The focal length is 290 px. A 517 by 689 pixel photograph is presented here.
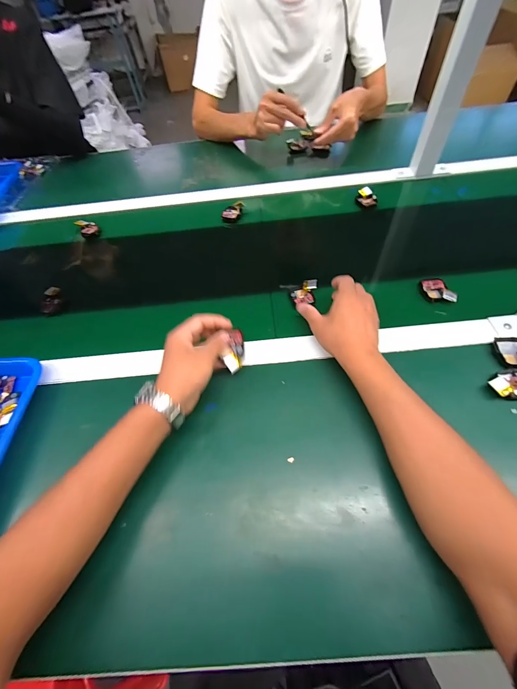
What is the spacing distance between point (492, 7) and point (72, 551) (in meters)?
0.879

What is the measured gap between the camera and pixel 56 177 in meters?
0.749

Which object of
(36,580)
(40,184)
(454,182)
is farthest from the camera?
(40,184)

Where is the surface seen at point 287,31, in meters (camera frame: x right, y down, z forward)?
(0.068, -0.742, 0.693)

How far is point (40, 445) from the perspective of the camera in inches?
14.73

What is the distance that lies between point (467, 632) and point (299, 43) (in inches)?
42.45

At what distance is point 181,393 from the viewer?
12.65 inches

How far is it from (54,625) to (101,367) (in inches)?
11.82

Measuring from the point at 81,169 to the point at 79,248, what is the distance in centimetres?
24.9

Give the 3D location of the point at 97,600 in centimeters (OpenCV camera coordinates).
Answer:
(-15.4, 24.5, 28.0)

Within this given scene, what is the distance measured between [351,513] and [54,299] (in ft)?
1.810

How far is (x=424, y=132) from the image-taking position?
0.581 meters

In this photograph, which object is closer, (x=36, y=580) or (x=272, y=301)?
(x=36, y=580)

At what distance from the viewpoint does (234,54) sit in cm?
73.4

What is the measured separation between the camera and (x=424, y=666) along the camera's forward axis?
393 mm

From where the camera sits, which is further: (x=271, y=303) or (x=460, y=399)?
(x=271, y=303)

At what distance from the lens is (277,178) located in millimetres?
755

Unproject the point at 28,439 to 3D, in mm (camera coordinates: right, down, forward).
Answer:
(-298, 123, 378)

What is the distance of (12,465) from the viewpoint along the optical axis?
0.366 m

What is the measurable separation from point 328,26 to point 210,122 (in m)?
0.355

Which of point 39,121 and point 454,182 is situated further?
point 39,121

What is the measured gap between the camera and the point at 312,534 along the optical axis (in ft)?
0.991

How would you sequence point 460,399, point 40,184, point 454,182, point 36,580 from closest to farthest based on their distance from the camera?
1. point 36,580
2. point 460,399
3. point 454,182
4. point 40,184
